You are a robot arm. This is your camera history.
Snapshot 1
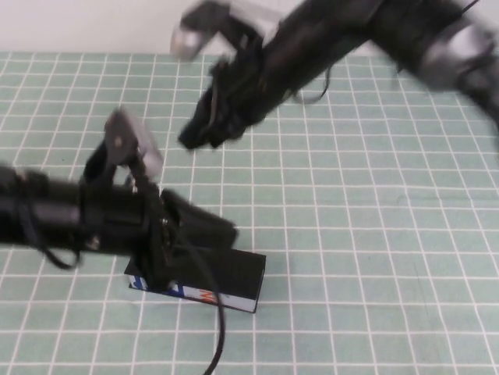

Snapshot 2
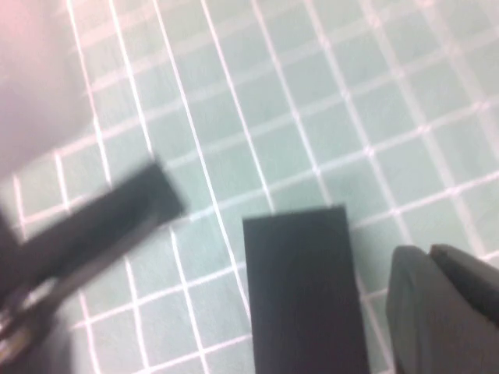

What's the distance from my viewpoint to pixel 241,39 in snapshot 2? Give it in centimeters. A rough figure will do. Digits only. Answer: 45
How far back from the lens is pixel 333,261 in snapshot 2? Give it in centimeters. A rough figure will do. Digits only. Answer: 30
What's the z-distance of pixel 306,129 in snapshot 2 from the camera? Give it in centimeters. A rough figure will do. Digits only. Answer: 40
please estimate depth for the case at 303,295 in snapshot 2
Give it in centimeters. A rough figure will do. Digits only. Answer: 30
